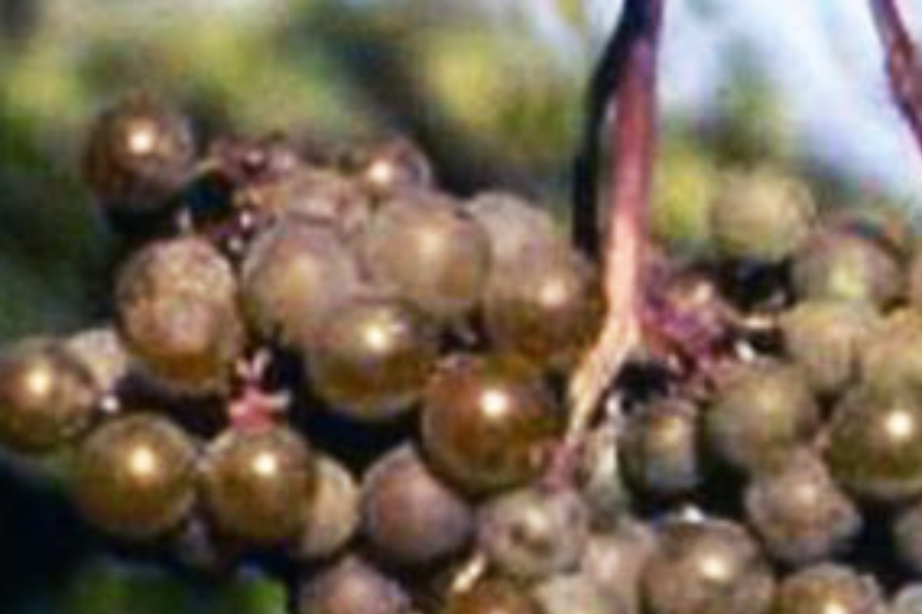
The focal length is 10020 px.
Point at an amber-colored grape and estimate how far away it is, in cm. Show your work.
Position in the image: (180, 313)
Edge pixels: (160, 242), (199, 394)
Apparent size = sqrt((199 - 160)^2 + (394 - 242)^2) = 157 px
Actual size: about 1.6 cm
Depth = focal length * actual size / apparent size = 10020 * 1.6 / 157 = 102.1 cm
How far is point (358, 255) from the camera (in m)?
1.01
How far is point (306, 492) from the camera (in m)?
1.01
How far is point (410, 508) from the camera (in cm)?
100.1
